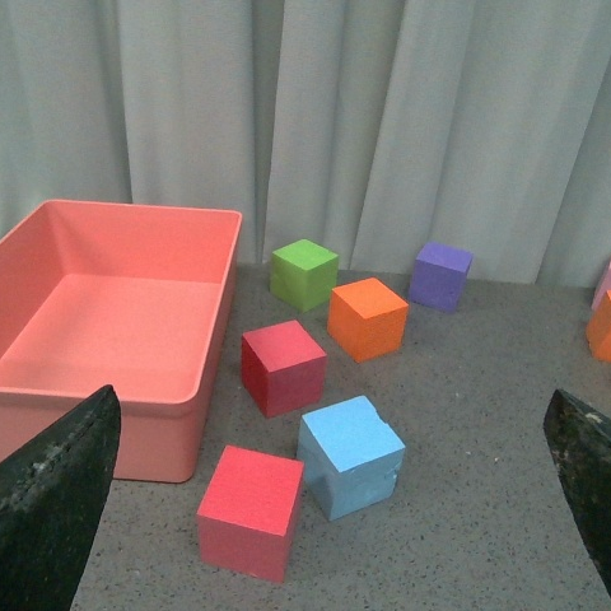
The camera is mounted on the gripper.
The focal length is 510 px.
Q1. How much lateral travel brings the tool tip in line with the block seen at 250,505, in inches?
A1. left 1.2 inches

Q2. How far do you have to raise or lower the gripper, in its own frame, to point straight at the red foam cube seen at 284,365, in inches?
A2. down 7.7 inches

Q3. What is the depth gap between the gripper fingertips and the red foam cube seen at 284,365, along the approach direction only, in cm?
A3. 28.4 centimeters

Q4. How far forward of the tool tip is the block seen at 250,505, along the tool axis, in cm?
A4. 14.3 centimeters

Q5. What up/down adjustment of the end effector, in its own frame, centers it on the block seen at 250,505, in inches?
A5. down 8.1 inches

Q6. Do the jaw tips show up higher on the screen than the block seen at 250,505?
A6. yes

